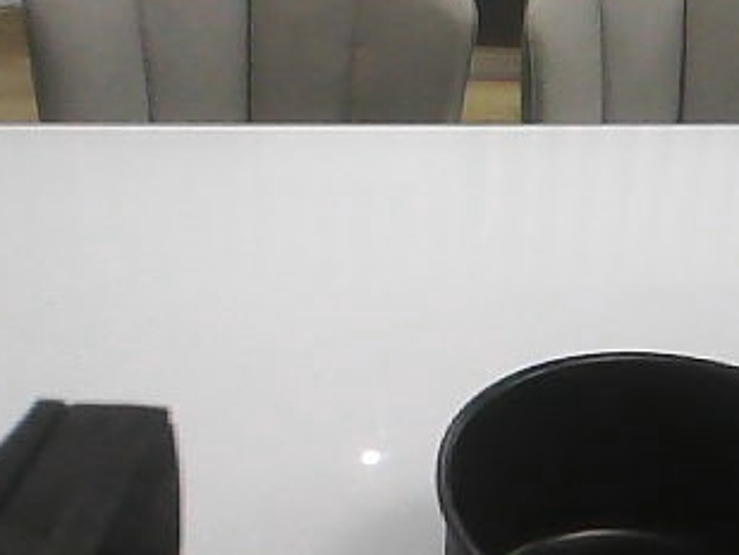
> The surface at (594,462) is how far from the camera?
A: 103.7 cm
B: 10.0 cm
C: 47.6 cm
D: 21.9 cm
C: 47.6 cm
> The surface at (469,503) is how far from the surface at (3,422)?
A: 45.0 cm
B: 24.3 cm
B: 24.3 cm
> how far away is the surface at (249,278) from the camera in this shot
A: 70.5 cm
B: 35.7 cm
A: 70.5 cm
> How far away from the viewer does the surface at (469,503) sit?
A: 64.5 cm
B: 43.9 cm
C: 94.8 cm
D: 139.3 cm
B: 43.9 cm
